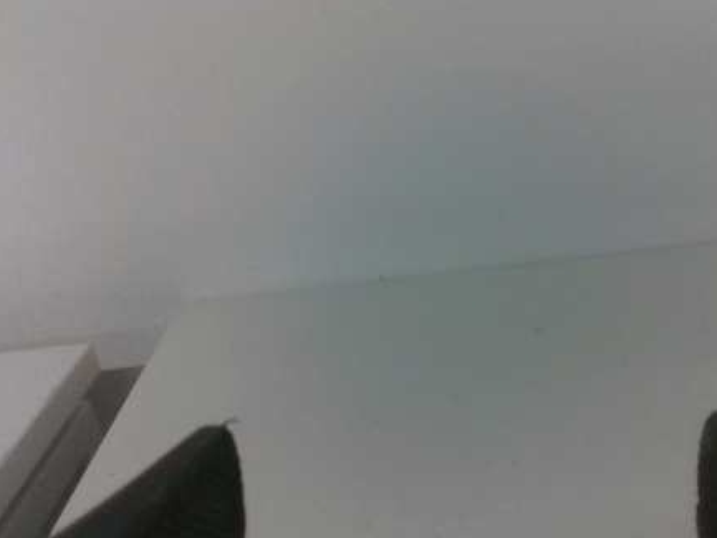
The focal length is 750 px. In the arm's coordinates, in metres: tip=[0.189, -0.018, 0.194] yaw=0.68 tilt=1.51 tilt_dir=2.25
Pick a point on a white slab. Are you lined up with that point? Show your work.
White slab: at (472, 408)
Going straight down, the gripper lands: below the image
Error right in the image ≈ 0.000 m
Error up in the image ≈ 0.286 m
Image right, in the arm's axes = (cos(yaw), sin(yaw)) = (cos(0.68), sin(0.68)) = (0.778, 0.629)
Image up, in the arm's axes = (-sin(yaw), cos(yaw)) = (-0.629, 0.778)
Move = error right × image right + error up × image up = 0.000 × (0.778, 0.629) + 0.286 × (-0.629, 0.778) = (-0.180, 0.223) m
New position = tip + move = (0.189, -0.018) + (-0.180, 0.223) = (0.009, 0.205) m
Distance to move = √((-0.180)² + 0.223²) = 0.287 m
Lined up (within 0.02 m)? 0.287 ≥ 0.02, so no
